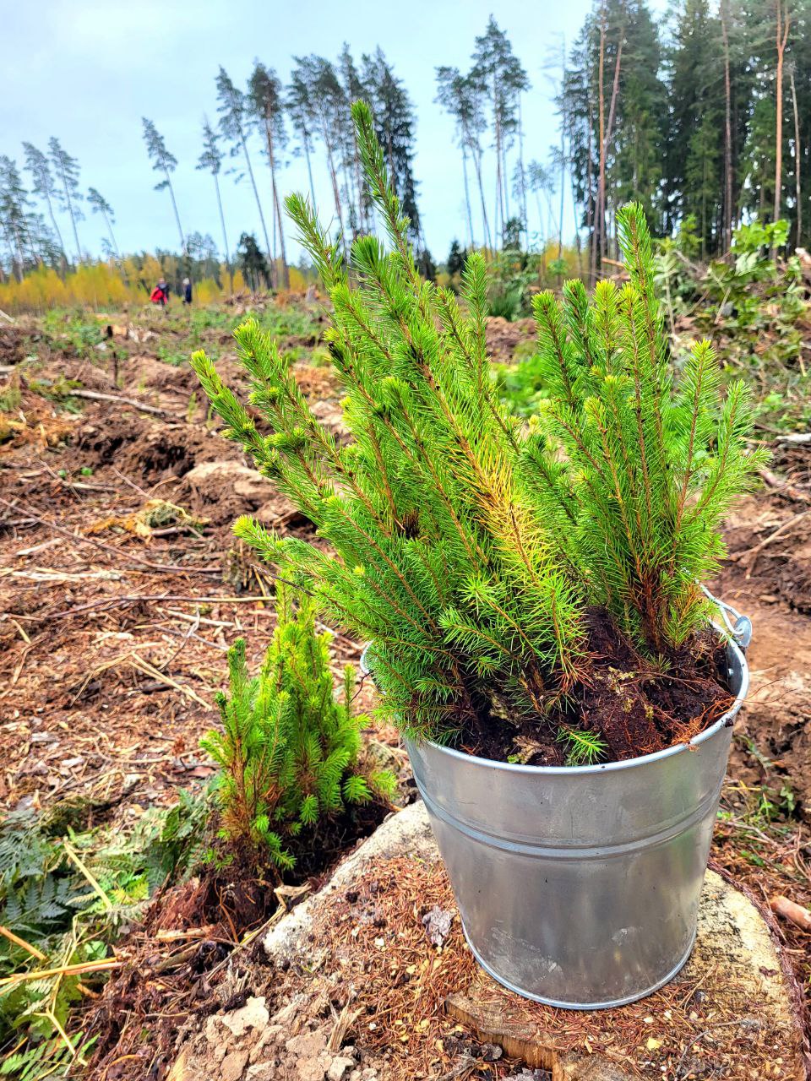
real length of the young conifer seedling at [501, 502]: 55 cm
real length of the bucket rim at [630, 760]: 27 cm
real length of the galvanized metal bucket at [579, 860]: 32 cm
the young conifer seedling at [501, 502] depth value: 60 cm
